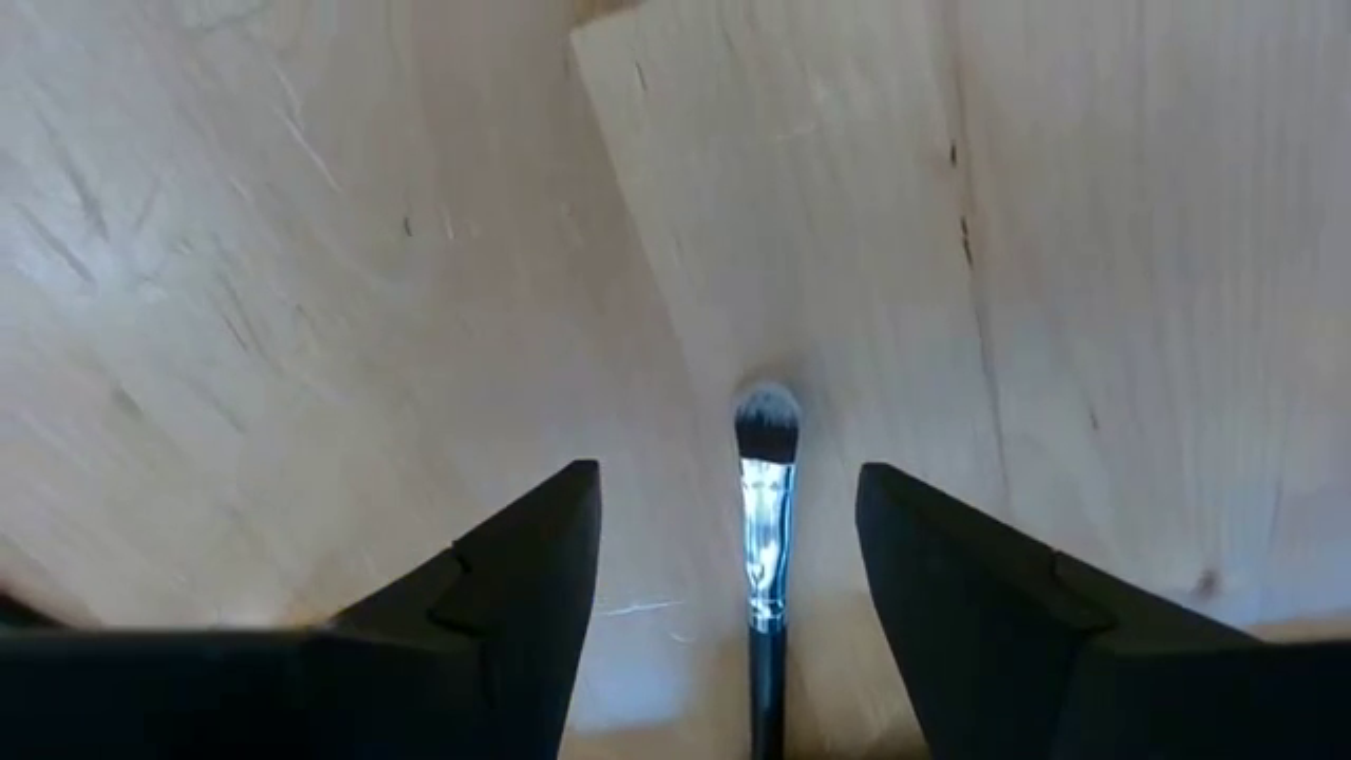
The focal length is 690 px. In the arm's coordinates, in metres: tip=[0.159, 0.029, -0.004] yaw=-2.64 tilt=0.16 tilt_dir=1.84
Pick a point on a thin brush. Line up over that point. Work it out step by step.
Thin brush: at (767, 410)
Spot straight below the gripper: (735, 453)
Gap right in the picture ≈ 0.004 m
Gap up in the picture ≈ 0.008 m
Picture right, in the arm's axes = (cos(yaw), sin(yaw)) = (cos(-2.64), sin(-2.64)) = (-0.877, -0.481)
Picture up, in the arm's axes = (-sin(yaw), cos(yaw)) = (0.481, -0.877)
Move = gap right × picture right + gap up × picture up = 0.004 × (-0.877, -0.481) + 0.008 × (0.481, -0.877) = (0.000, -0.009) m
Target = tip + move = (0.159, 0.029) + (0.000, -0.009) = (0.159, 0.020) m
Length of the move = √(0.000² + (-0.009)²) = 0.009 m
Already lined up (within 0.02 m)? 0.009 < 0.02, so yes
